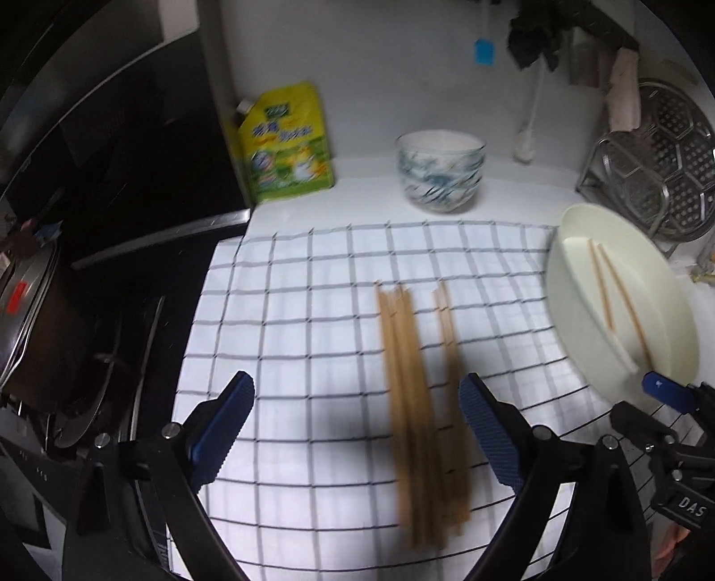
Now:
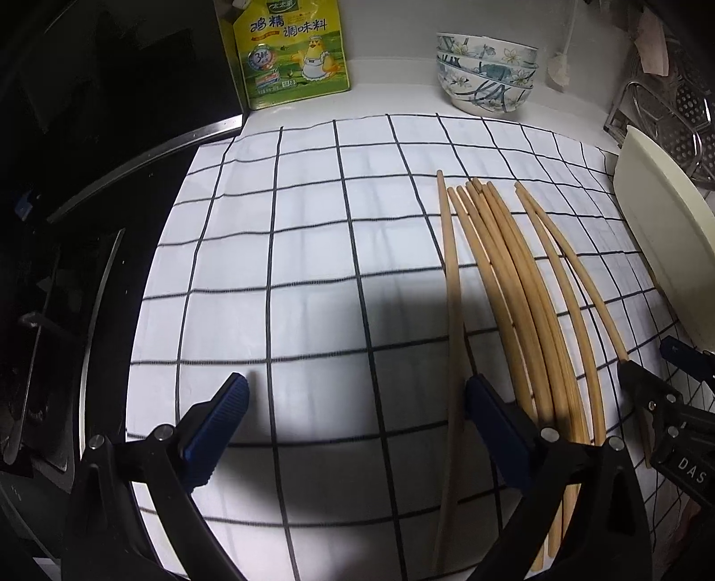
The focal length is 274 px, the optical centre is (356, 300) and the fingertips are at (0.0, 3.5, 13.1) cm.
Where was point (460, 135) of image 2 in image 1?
[403, 242]
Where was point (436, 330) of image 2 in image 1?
[348, 393]
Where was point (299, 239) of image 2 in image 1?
[278, 330]
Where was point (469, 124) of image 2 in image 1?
[412, 231]
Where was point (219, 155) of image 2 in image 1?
[232, 255]
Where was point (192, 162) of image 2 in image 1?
[213, 257]
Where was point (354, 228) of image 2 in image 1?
[311, 325]
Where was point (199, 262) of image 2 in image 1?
[221, 338]
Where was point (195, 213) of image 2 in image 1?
[217, 302]
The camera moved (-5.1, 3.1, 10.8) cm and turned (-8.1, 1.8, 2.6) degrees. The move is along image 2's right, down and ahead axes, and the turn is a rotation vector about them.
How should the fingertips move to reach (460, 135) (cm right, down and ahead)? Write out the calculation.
Same point in image 1: (403, 242)
Lens distortion: too large to triangulate
Depth by eye: about 19.4 cm
Right of the camera: about 9.0 cm
Down from the camera: about -14.3 cm
Offset = (right, down, depth) - fingertips = (9.0, -14.3, 19.4) - (0.0, 3.5, 13.1) = (9.0, -17.8, 6.3) cm
Between the fingers? no
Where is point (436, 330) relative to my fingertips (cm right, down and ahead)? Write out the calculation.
Same point in image 1: (348, 393)
Lens distortion: small
With the camera's turn undone = (348, 393) rotated by (8.1, -1.8, -2.6) degrees = (343, 352)
Shift in x = 343 - 436 = -93 px
Pixels from centre = 343 - 356 = -13 px
Depth = (focal length * move right - pixels from centre * move ahead) / shift = (274 * (-5.1) - (-13) * 10.8) / (-93) = (-1397.4 - (-140.4)) / (-93) = -1257 / (-93) = 13.5 cm
Right of the camera: about 4.1 cm
Down from the camera: about 1.6 cm
Offset = (right, down, depth) - fingertips = (4.1, 1.6, 13.5) - (0.0, 3.5, 13.1) = (4.1, -1.9, 0.4) cm
Between the fingers? maybe
